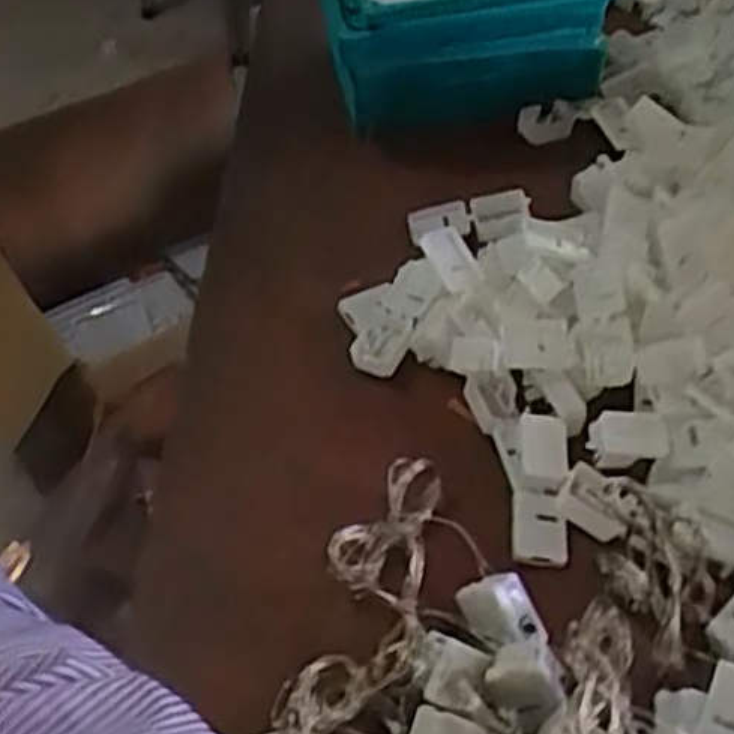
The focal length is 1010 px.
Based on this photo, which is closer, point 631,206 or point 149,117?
point 631,206

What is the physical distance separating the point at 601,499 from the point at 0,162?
1.291 metres

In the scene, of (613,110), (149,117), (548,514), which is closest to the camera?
(548,514)

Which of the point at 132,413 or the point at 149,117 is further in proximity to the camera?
the point at 149,117

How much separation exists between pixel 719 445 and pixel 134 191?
1214 mm

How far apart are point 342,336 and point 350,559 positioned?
0.124m

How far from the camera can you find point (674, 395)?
1.245 ft

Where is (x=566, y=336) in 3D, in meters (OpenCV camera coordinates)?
(0.080, -0.012, 0.407)

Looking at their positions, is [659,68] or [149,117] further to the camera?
[149,117]

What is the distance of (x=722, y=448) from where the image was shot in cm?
36.8

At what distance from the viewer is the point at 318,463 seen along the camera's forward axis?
1.300ft

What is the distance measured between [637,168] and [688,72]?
0.345 ft

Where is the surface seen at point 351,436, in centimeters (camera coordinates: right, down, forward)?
(-0.6, 2.7, 40.4)

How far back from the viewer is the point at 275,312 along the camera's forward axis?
0.458 m

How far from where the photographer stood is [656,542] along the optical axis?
0.352 metres

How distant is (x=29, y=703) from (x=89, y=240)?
1.333 m

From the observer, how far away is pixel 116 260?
4.883 feet

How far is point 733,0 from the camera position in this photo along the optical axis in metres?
0.644

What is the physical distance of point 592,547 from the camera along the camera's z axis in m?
0.366

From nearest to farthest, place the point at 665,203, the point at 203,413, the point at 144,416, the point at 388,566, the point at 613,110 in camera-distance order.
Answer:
the point at 388,566, the point at 203,413, the point at 665,203, the point at 613,110, the point at 144,416

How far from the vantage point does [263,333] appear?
0.450 metres

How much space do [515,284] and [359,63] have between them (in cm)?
16.1

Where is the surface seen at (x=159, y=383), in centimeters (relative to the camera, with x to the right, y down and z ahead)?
(-19.8, 1.6, 97.2)
